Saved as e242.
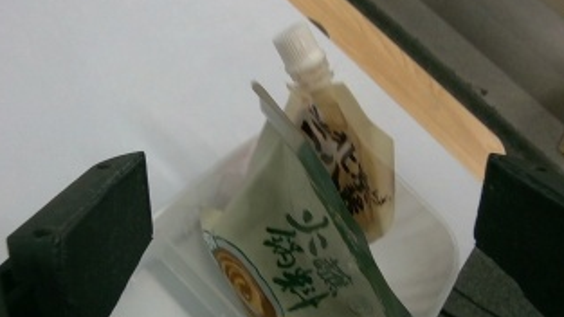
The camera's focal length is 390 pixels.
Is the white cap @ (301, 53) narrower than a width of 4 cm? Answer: yes
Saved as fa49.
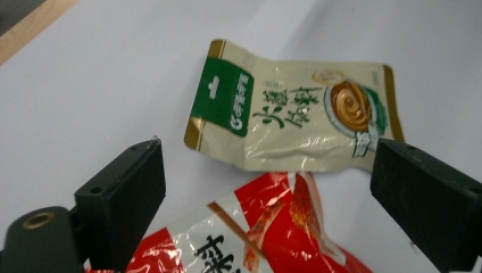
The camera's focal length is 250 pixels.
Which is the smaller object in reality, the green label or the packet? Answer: the green label
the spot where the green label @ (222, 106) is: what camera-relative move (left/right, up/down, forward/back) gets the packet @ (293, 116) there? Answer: left 6.1 cm / up 0.8 cm / back 0.9 cm
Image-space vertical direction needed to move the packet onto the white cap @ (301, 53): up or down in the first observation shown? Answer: up
